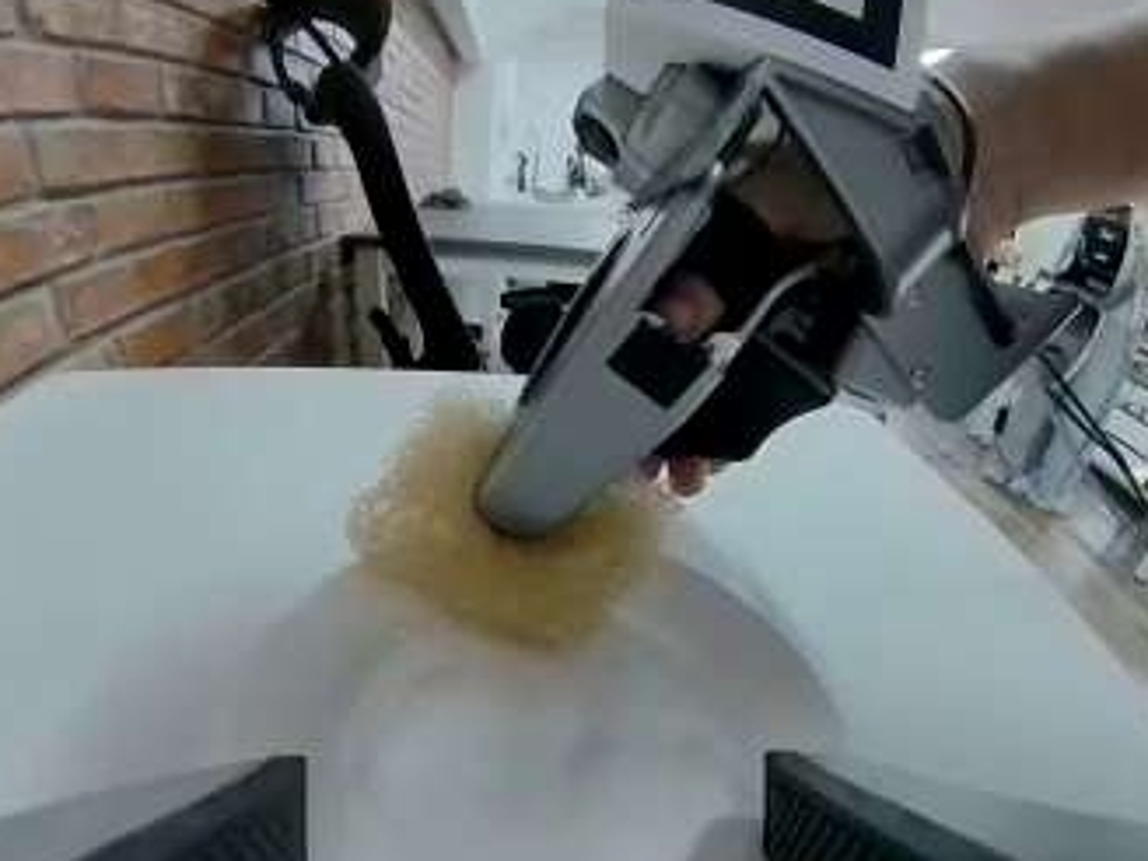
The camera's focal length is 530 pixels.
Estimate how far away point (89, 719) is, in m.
0.111
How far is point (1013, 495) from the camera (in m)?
2.076
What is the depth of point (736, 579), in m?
0.182
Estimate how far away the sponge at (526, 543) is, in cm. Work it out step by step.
True span ≈ 8.3 cm
Edges: (389, 463), (625, 601)
Apparent span = sqrt((625 - 389)^2 + (601 - 463)^2) = 273 px
Distance from the camera = focal length * true span / apparent span = 530 * 8.3 / 273 = 16.1 cm
